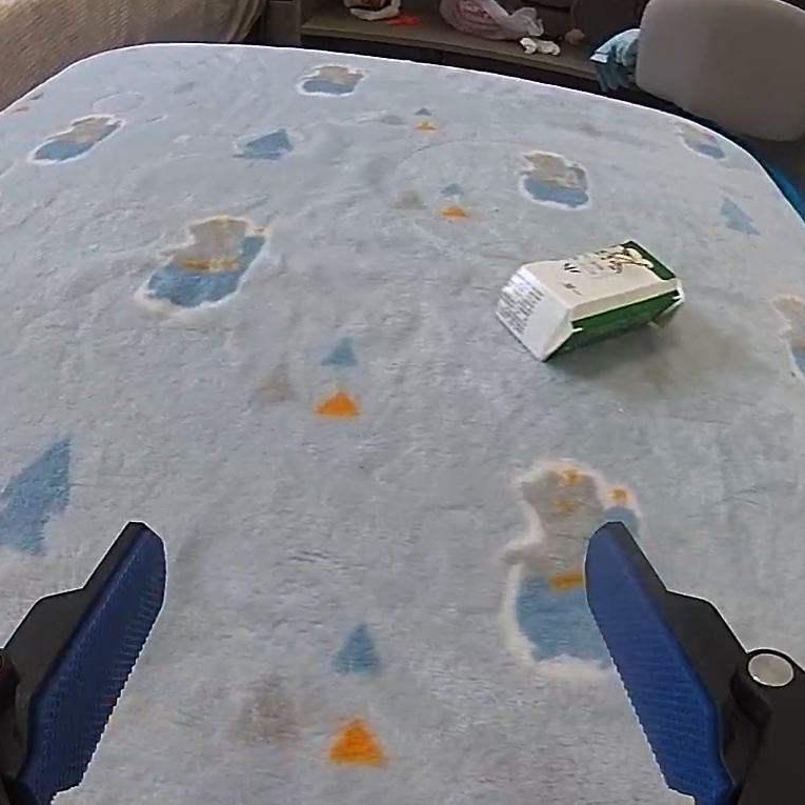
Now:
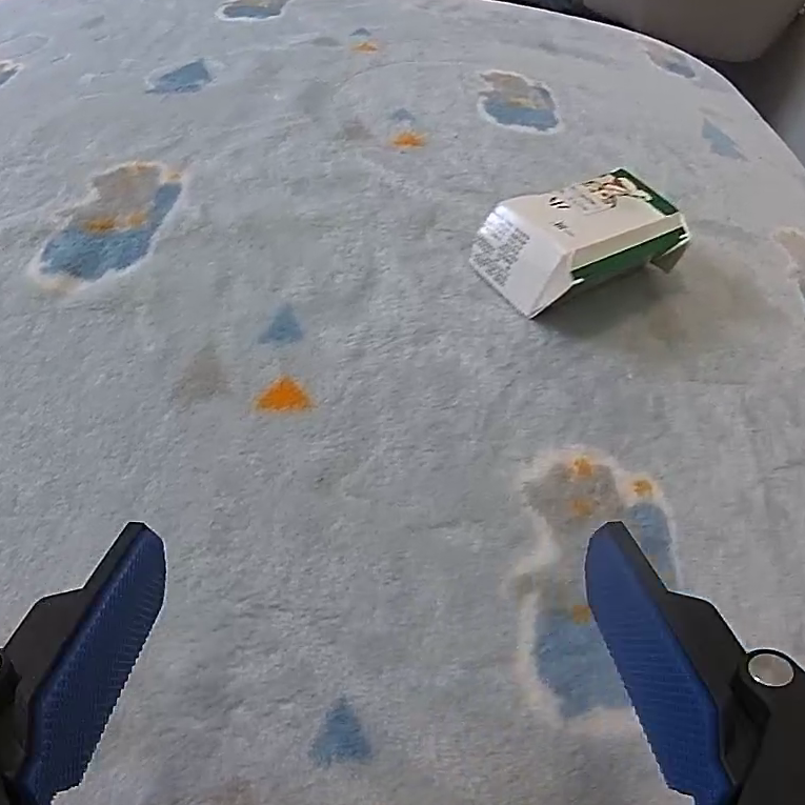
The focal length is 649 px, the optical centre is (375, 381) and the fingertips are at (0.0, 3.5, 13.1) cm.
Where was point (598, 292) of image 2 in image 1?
[603, 342]
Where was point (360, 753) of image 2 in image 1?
[371, 666]
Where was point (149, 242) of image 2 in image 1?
[237, 282]
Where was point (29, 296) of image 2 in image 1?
[137, 315]
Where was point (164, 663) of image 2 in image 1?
[229, 588]
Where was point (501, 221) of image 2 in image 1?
[521, 281]
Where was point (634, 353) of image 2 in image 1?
[626, 392]
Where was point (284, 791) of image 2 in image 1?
[309, 688]
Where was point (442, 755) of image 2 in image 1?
[435, 674]
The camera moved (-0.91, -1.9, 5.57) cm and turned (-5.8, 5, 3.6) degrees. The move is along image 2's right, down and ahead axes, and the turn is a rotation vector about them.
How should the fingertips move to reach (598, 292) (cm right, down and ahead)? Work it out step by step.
Match in image 1: (603, 342)
Lens distortion: small
Without the rotation = (603, 342) rotated by (5.8, -5, -3.6) degrees = (539, 265)
Disparity in x = 539 − 598 = -59 px
Pixels from centre = 539 − 375 = 164 px
Depth = (focal length × move right − pixels from centre × move ahead) / disparity = (649 × (-0.91) − 164 × 5.57) / (-59) = (-590.59 − 913.48) / (-59) = -1504.07 / (-59) = 25.5 cm
Right of the camera ≈ 9.2 cm
Down from the camera ≈ -3.7 cm
Offset = (right, down, depth) − fingertips = (9.2, -3.7, 25.5) − (0.0, 3.5, 13.1) = (9.2, -7.2, 12.4) cm
Between the fingers? no
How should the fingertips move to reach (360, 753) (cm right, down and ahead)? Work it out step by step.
Match in image 1: (371, 666)
Lens distortion: too large to triangulate
Estimated depth ≈ 13.2 cm
Right of the camera ≈ -0.3 cm
Down from the camera ≈ 8.6 cm
Offset = (right, down, depth) − fingertips = (-0.3, 8.6, 13.2) − (0.0, 3.5, 13.1) = (-0.3, 5.1, 0.1) cm
Between the fingers? no
